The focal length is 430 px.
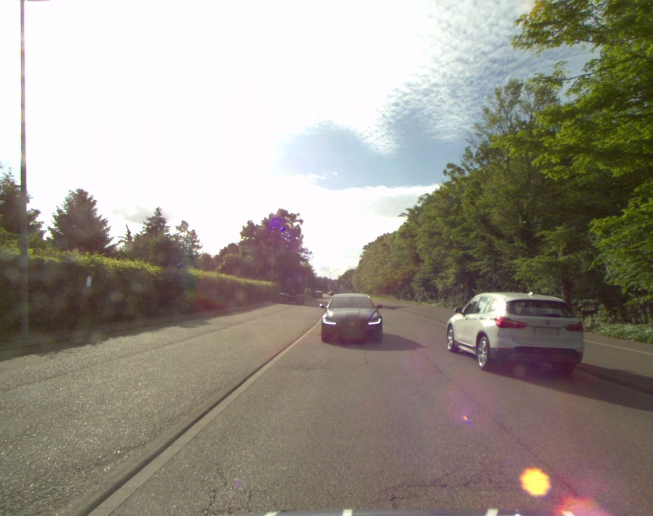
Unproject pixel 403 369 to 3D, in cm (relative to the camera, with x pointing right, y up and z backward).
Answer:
(171, -244, -908)

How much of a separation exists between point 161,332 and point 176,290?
7226mm

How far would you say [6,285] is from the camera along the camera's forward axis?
1133 centimetres

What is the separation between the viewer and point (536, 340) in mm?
6332

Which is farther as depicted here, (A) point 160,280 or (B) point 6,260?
(A) point 160,280

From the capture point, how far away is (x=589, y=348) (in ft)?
20.2

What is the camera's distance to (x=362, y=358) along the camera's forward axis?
33.4ft

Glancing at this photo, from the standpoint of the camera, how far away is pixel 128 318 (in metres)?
17.1

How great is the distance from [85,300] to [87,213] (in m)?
43.5

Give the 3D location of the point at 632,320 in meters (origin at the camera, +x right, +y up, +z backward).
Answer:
(12.72, -2.57, -16.97)

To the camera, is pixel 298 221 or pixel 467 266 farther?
pixel 298 221

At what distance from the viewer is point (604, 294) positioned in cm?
1724

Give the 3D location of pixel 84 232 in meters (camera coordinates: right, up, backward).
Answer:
(-27.98, 2.75, -52.02)

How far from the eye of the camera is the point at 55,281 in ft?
42.9

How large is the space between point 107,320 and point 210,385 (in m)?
10.2

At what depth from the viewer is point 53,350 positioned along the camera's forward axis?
1035 cm

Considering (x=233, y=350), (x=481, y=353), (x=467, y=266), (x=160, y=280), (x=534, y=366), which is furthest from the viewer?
(x=467, y=266)

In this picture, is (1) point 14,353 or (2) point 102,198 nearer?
(1) point 14,353

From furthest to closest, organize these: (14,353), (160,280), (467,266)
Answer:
(467,266)
(160,280)
(14,353)

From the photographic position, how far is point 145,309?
1814cm

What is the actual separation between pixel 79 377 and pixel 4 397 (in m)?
1.52

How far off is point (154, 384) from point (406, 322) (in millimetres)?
17385

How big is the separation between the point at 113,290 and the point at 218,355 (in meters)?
7.66
